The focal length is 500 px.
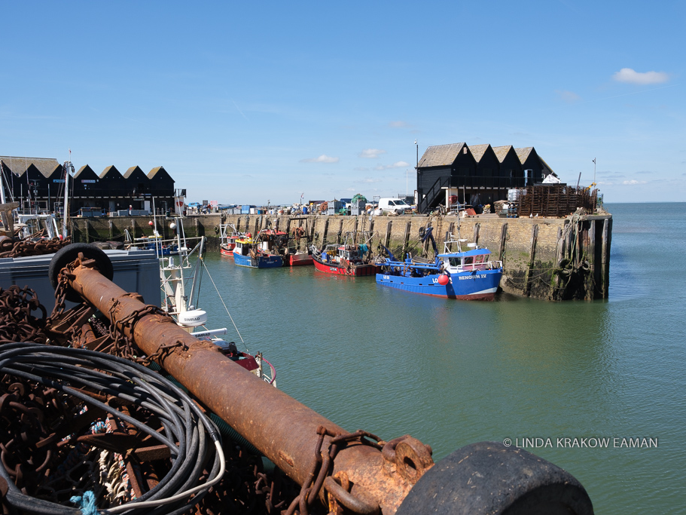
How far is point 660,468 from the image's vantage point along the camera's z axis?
1131 centimetres

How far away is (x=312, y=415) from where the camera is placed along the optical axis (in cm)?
307

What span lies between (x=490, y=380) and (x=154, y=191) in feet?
218

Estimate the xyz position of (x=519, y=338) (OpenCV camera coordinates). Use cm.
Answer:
(750, 346, 2135)

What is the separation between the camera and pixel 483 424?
1321 cm

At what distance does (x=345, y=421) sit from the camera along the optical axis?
13.2m

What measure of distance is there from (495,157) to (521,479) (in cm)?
5576

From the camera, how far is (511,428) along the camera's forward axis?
1296 cm

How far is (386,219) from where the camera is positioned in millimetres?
45022

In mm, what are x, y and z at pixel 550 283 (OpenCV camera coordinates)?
(12025, 1478, 29062)

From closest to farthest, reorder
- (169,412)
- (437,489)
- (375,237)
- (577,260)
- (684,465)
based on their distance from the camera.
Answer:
(437,489)
(169,412)
(684,465)
(577,260)
(375,237)

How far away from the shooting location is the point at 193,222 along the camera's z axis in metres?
65.9

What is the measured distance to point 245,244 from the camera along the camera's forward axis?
50.8m

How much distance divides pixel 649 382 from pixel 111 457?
16.8 meters

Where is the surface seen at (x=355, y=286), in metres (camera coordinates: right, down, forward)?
(0.87, 2.06, 36.01)

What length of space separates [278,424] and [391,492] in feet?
3.35

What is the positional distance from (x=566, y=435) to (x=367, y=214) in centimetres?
3989

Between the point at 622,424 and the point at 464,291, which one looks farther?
the point at 464,291

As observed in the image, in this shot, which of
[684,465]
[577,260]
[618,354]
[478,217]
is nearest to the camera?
[684,465]

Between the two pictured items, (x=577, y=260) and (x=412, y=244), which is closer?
(x=577, y=260)

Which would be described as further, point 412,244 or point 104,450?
point 412,244

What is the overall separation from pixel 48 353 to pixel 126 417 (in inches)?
45.2

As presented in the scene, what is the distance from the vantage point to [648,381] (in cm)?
1613
